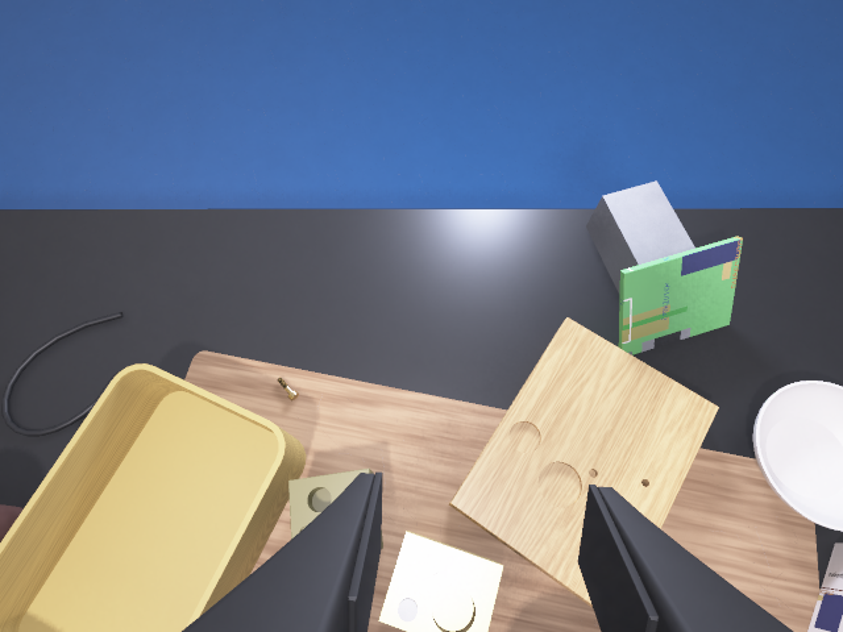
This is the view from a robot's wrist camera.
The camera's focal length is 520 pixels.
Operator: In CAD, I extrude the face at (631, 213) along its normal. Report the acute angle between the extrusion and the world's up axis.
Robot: 0°
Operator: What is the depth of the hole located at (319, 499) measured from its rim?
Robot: 0.7 inches
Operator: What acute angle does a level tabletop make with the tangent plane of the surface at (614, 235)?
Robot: 89°
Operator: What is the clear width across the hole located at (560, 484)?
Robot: 1.4 inches
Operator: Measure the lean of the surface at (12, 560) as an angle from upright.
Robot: 0°
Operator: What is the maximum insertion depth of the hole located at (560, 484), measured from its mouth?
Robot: 0.2 inches
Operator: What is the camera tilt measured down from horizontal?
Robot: 68°
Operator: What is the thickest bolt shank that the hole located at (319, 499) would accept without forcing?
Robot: 0.7 inches
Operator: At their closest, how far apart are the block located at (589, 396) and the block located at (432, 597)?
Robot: 0.6 inches
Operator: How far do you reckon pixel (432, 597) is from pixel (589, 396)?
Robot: 8.2 inches
